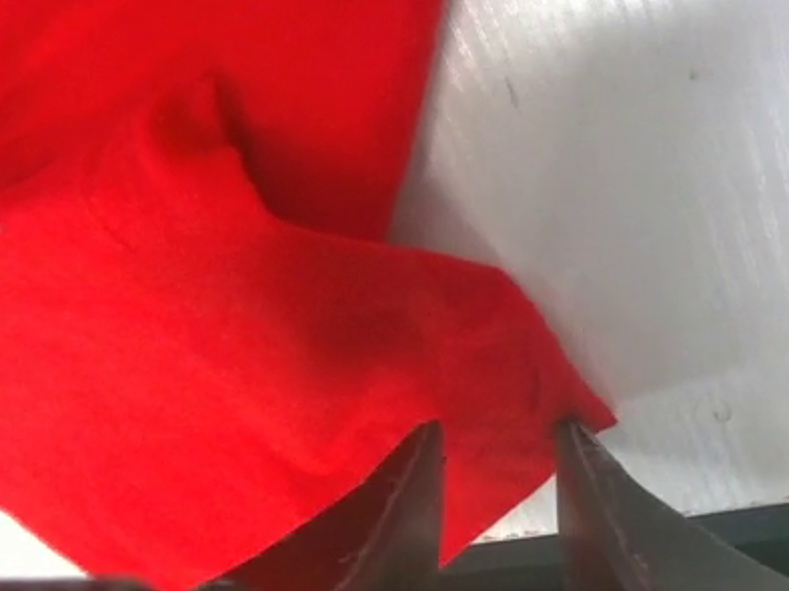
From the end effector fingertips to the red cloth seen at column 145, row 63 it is 0.091m.
